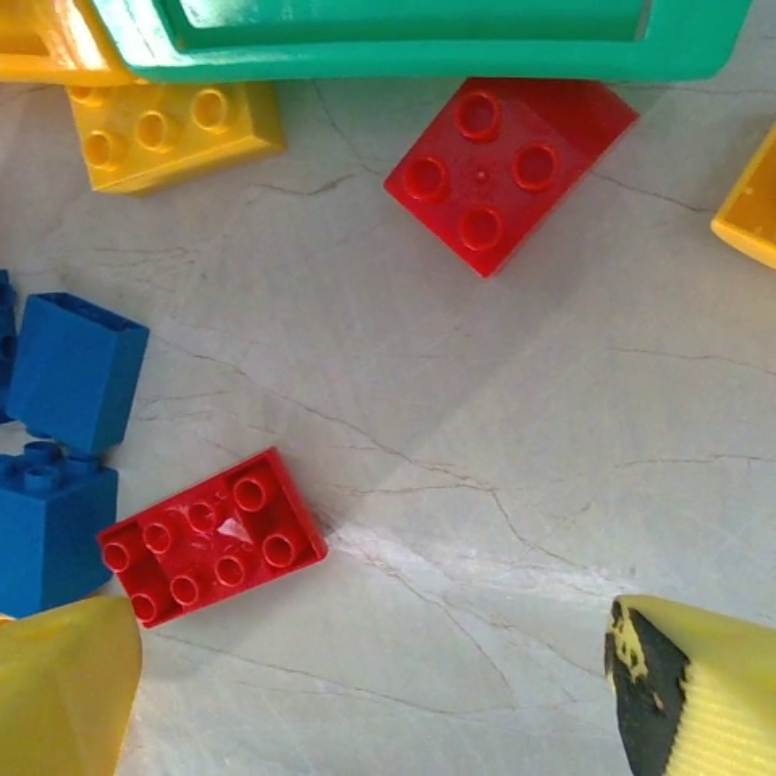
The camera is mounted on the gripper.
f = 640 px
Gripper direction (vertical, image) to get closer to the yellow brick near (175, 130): up.
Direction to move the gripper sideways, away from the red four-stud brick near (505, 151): left.
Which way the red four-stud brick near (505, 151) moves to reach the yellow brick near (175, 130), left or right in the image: left.
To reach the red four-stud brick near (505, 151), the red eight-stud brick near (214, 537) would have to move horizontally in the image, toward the right.
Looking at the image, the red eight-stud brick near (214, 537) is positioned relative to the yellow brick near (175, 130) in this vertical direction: down.
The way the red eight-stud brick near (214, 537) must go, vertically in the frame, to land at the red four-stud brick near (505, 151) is up.
